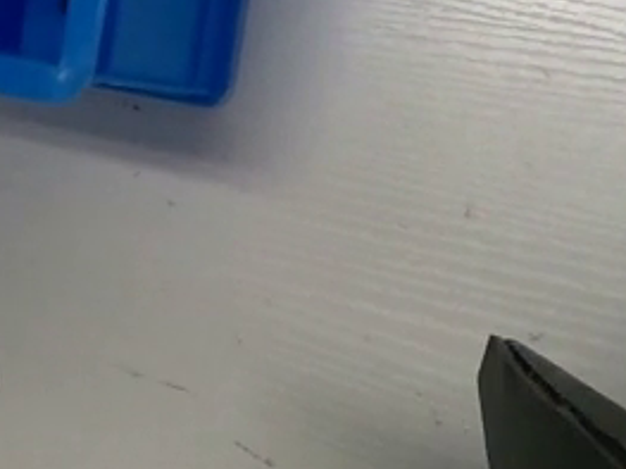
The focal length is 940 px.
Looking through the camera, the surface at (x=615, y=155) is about 26 cm away.
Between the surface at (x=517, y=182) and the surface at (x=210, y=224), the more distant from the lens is the surface at (x=210, y=224).
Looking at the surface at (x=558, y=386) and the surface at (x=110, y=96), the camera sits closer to the surface at (x=558, y=386).
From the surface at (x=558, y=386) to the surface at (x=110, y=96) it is 24 cm.
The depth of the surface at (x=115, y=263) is 33 cm.
